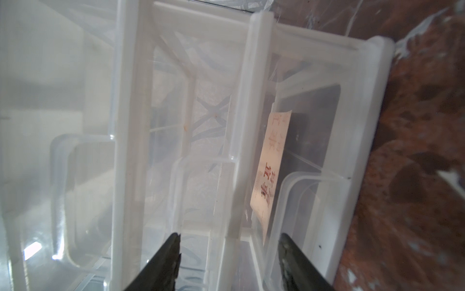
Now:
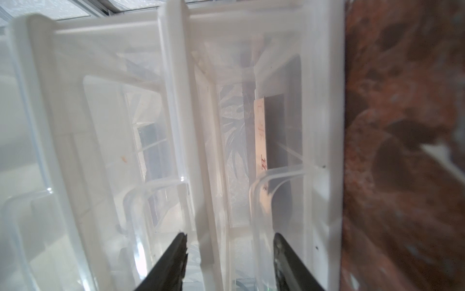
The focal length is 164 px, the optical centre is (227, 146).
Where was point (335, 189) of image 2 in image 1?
[350, 198]
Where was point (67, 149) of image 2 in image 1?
[135, 105]
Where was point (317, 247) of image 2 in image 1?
[320, 247]
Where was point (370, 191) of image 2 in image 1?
[385, 202]
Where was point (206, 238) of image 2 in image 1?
[240, 213]
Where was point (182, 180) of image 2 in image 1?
[232, 159]
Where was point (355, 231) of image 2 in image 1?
[362, 233]
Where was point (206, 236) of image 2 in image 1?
[240, 211]
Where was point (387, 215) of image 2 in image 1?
[397, 221]
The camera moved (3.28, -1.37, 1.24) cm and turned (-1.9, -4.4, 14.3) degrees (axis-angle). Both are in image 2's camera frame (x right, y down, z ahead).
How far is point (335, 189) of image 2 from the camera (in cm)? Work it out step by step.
Match in image 1: (350, 198)
Lens distortion: small
Without the rotation = (350, 198) rotated by (1.9, 4.4, -14.3) degrees = (379, 160)
Shift in x = 379 - 335 = 44 px
Pixels from centre = 379 - 227 = 152 px
Depth = (focal length · move right - pixels from centre · move ahead) / shift = (164 · 3.28 - 152 · 1.24) / 44 = (537.92 - 188.48) / 44 = 349.44 / 44 = 7.9 cm
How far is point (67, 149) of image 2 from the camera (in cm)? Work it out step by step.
Match in image 1: (135, 105)
Lens distortion: small
Without the rotation = (135, 105) rotated by (1.9, 4.4, -14.3) degrees = (143, 123)
Shift in x = 143 - 67 = 76 px
Pixels from centre = 143 - 227 = -84 px
Depth = (focal length · move right - pixels from centre · move ahead) / shift = (164 · 3.28 - (-84) · 1.24) / 76 = (537.92 - (-104.16)) / 76 = 642.08 / 76 = 8.4 cm
